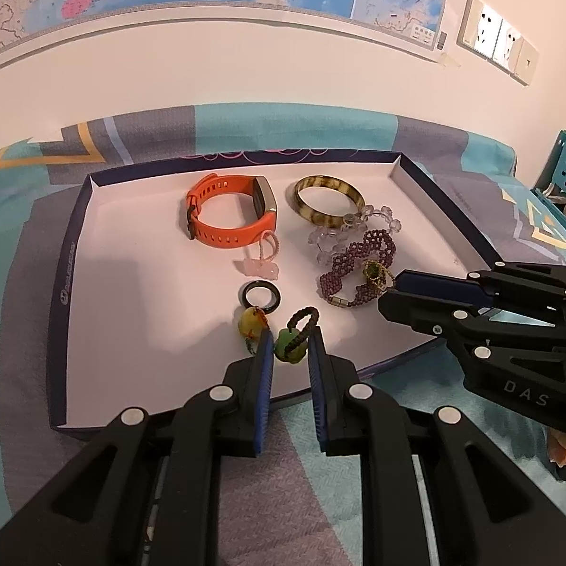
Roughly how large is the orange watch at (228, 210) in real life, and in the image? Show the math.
Real size ≈ 6.0 cm
Edges: (186, 208), (276, 214)
Apparent size = √((276 − 186)² + (214 − 208)²) = 90 px
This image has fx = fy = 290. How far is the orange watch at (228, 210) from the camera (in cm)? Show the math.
Depth = focal length × real size ÷ apparent size = 290 × 6.0 ÷ 90 = 19.3 cm
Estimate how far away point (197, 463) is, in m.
0.051
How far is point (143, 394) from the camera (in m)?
0.119
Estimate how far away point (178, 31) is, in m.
0.194
